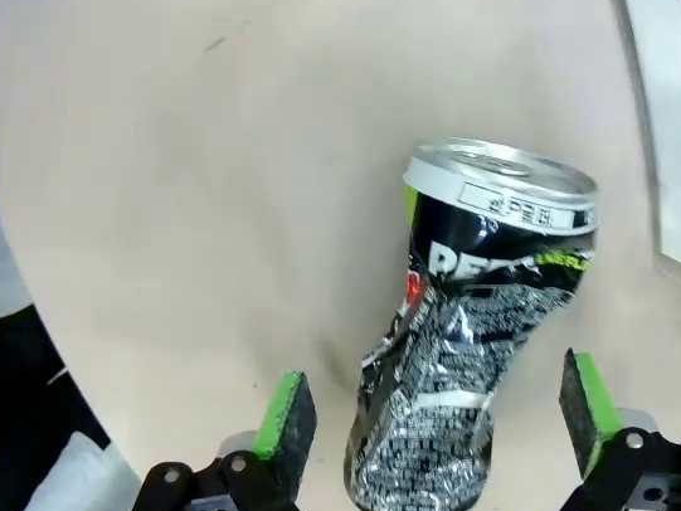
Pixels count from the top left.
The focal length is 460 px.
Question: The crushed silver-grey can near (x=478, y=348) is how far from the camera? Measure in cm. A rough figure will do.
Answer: 12 cm

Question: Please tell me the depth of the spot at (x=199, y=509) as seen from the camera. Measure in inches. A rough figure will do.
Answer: 4 in

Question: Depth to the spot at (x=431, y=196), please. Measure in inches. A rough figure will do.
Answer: 4 in

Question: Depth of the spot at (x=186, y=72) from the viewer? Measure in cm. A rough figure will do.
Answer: 16 cm

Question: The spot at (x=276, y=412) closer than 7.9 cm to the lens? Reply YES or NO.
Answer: NO

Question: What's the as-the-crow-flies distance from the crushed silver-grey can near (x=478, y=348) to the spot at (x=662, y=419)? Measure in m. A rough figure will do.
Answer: 0.13 m

